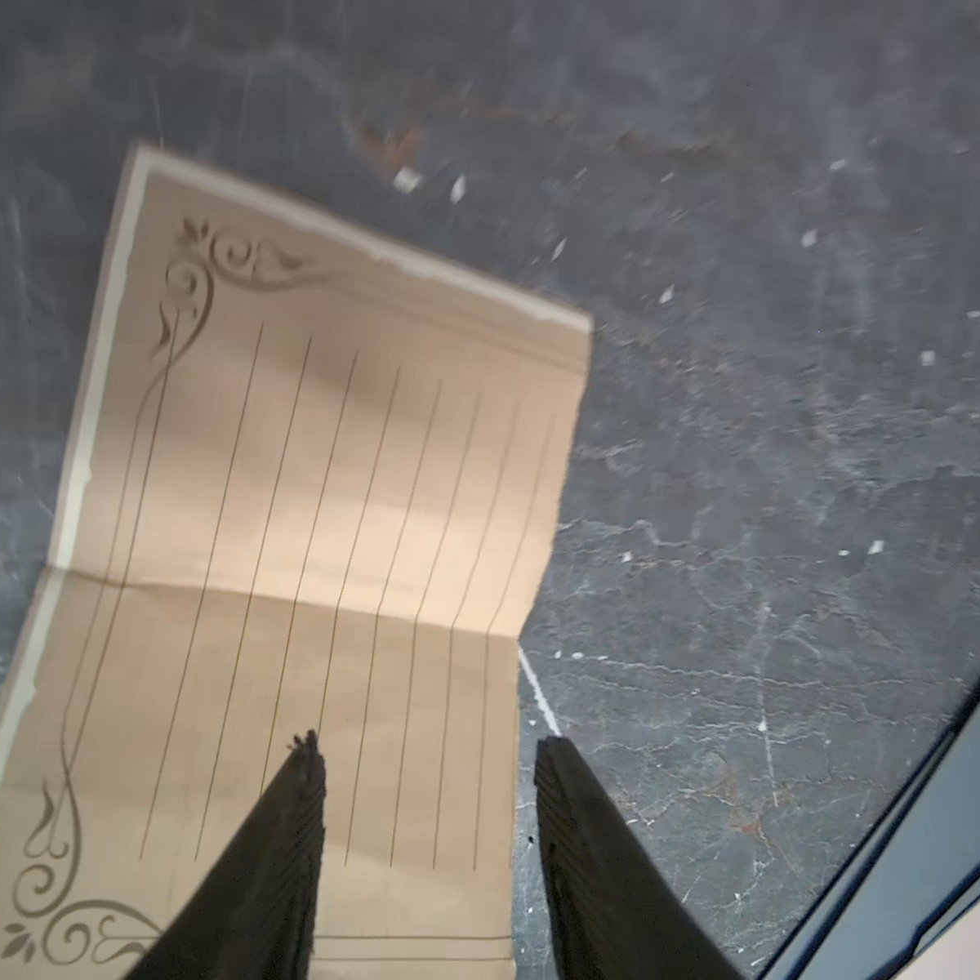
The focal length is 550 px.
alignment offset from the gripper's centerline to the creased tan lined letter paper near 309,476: 3.2 centimeters left, then 2.1 centimeters up.
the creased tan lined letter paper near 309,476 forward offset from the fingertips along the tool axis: 6.7 centimeters.
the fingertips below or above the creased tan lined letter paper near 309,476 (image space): Below.
